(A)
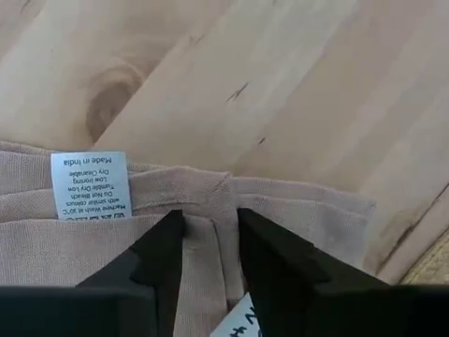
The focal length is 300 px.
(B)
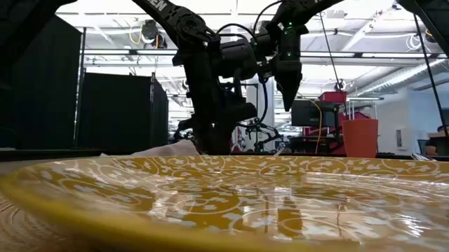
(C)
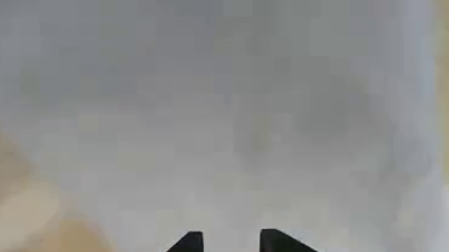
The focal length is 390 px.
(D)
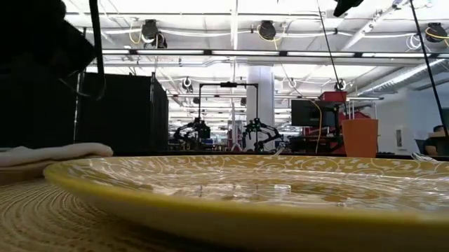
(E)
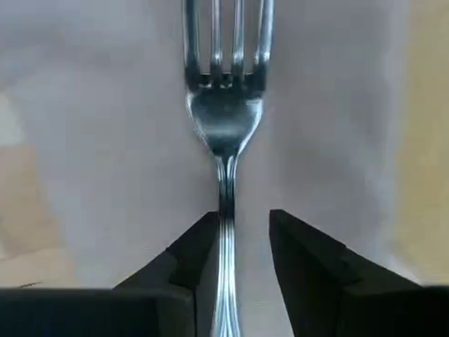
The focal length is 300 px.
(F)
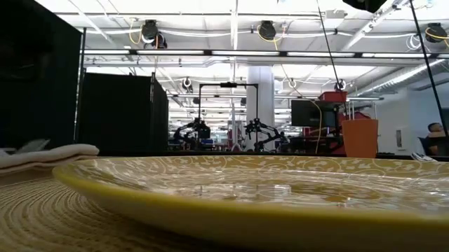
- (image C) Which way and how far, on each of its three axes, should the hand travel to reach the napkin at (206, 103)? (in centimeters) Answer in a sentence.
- Travel 0.7 cm to the left, 3.4 cm up and 4.1 cm forward.
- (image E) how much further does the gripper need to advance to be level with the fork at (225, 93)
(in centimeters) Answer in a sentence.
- That'd be 1.3 cm.
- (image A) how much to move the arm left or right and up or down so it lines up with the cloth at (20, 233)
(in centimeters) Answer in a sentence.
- That's 6.9 cm to the left and 0.3 cm down.
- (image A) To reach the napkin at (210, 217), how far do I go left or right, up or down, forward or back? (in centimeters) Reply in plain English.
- To get to the napkin at (210, 217): 0.0 cm to the right, 0.2 cm up and 0.1 cm forward.
